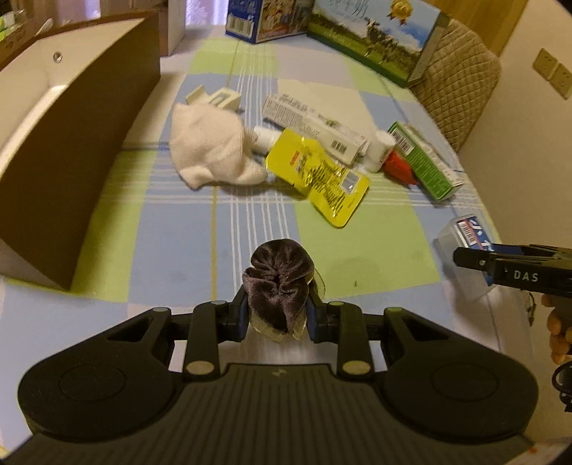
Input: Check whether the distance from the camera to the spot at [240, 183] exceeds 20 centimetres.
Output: yes
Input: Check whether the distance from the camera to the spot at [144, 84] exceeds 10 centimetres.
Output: yes
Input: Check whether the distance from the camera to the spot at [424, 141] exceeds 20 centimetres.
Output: yes
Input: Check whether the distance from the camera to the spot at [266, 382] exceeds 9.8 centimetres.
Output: no
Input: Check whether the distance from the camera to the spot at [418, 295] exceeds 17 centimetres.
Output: yes
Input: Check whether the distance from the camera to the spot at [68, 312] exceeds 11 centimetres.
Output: yes
